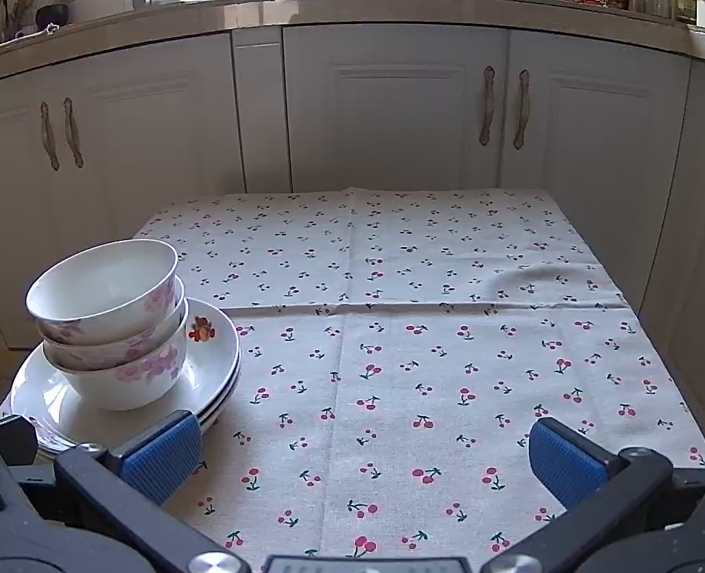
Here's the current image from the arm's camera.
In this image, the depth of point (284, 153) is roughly 0.89 m.
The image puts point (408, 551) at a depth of 0.26 m.
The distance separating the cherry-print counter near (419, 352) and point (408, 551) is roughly 0.18 m.
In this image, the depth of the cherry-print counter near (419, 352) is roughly 0.41 m.
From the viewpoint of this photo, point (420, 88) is 0.82 m away.
